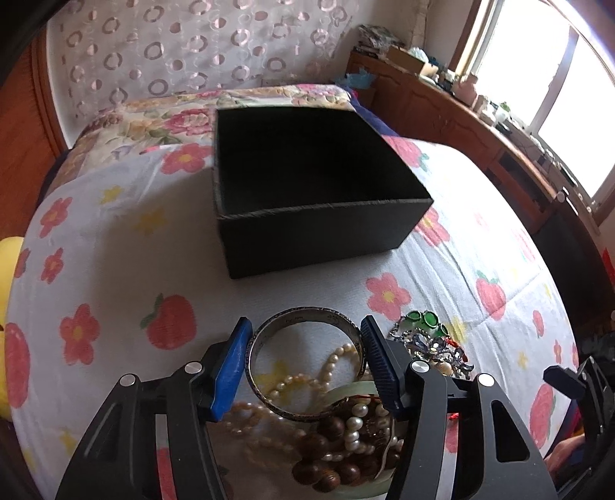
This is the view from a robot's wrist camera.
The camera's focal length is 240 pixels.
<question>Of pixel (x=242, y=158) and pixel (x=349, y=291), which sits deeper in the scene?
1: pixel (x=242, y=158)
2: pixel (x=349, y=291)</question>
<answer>1</answer>
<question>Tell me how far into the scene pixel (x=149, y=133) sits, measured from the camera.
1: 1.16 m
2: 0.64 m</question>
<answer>2</answer>
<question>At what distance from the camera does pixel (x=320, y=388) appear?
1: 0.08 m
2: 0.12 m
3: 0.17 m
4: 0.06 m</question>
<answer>2</answer>
